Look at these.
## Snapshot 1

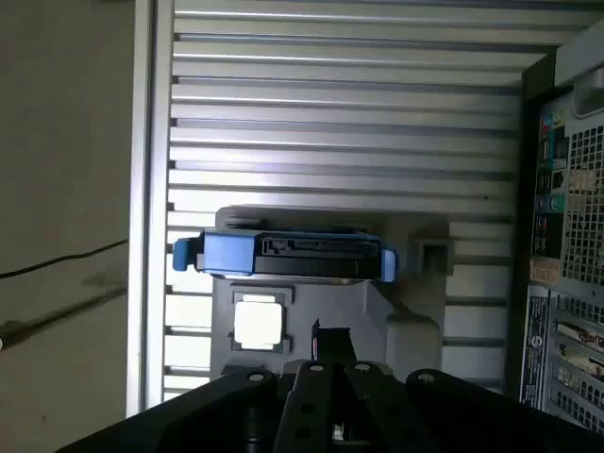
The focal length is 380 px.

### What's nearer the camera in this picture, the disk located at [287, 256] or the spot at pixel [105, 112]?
the disk located at [287, 256]

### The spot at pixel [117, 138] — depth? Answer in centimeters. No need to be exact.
about 115 cm

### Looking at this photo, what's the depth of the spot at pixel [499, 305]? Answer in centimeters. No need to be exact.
about 35 cm

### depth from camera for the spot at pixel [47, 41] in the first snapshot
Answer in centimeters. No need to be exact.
about 115 cm

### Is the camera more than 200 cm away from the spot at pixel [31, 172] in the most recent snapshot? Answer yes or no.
no

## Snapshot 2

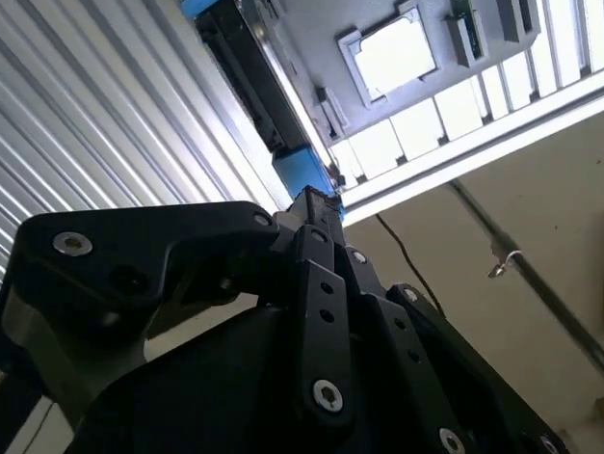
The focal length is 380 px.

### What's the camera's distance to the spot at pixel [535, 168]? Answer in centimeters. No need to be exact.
about 112 cm

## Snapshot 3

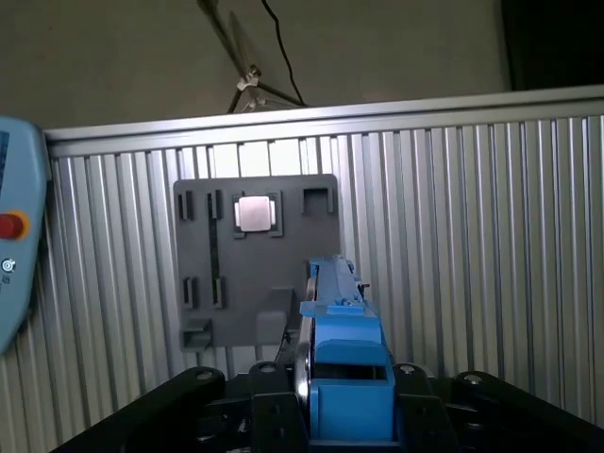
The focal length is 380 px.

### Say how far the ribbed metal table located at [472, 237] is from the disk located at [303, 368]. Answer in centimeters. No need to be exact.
about 42 cm

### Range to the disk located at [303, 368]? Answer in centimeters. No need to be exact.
about 11 cm

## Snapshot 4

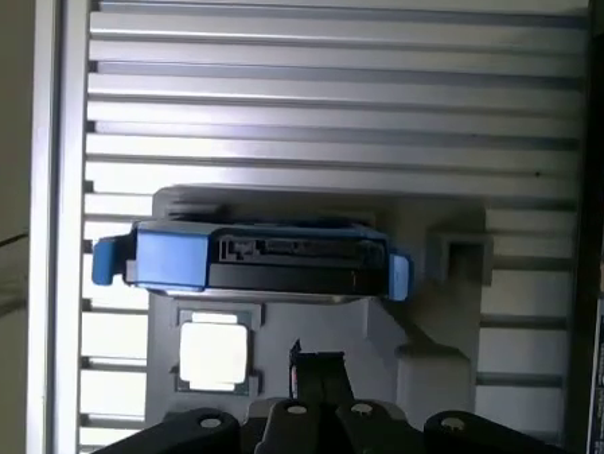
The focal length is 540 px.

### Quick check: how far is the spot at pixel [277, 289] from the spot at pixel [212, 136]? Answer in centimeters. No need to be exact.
about 18 cm

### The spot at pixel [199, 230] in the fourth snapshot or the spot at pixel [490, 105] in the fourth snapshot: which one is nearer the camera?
the spot at pixel [199, 230] in the fourth snapshot

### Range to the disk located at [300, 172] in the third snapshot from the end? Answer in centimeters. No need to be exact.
about 18 cm

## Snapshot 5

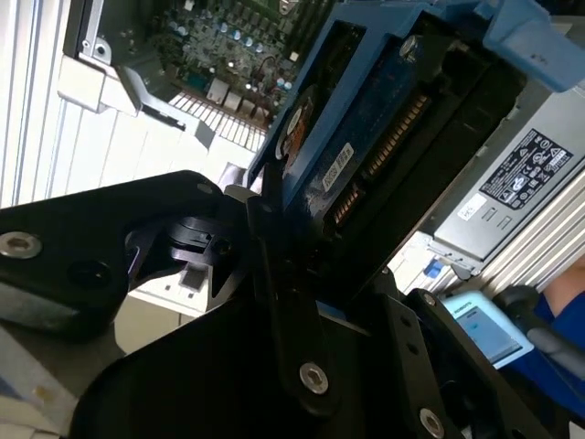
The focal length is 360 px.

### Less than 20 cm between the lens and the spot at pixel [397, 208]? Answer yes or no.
yes

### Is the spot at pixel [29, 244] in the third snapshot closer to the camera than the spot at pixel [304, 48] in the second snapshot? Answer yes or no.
no

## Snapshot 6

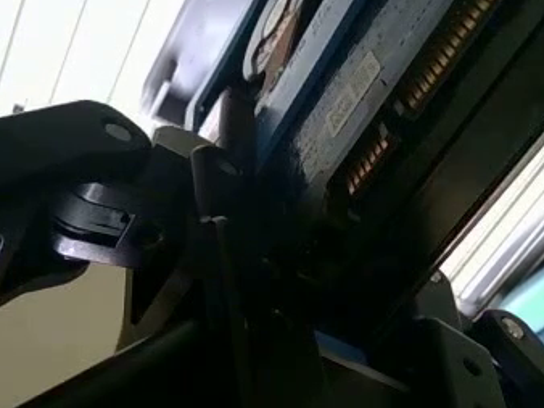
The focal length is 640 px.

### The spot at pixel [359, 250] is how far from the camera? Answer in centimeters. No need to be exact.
about 11 cm

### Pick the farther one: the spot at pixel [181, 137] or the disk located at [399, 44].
the spot at pixel [181, 137]

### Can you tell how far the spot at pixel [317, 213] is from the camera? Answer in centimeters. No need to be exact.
about 11 cm

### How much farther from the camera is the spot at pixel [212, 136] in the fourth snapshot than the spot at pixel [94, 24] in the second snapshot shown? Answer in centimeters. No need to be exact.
6 cm

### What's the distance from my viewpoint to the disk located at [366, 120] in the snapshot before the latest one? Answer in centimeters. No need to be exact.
about 11 cm

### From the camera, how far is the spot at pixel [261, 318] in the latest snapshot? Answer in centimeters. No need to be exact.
about 9 cm

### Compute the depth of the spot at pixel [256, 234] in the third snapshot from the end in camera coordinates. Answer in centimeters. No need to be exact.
about 20 cm

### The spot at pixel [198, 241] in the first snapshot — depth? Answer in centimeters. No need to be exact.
about 20 cm

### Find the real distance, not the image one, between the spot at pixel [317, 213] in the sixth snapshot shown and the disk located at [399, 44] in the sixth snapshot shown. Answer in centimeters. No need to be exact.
about 3 cm

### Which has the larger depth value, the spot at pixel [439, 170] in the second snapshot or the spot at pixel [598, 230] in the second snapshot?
the spot at pixel [598, 230] in the second snapshot

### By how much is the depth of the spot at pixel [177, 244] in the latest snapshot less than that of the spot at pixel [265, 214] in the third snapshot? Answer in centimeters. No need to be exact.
34 cm

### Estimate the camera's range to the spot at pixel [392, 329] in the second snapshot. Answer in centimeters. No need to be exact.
about 9 cm

